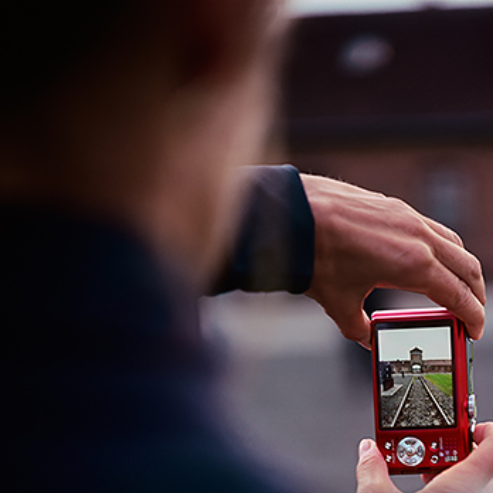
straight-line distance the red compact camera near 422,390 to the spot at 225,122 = 27.5cm.
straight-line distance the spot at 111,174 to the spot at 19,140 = 3.9cm.
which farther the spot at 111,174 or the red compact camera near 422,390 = The red compact camera near 422,390.
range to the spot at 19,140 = 69.1cm.
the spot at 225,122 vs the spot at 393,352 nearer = The spot at 225,122.
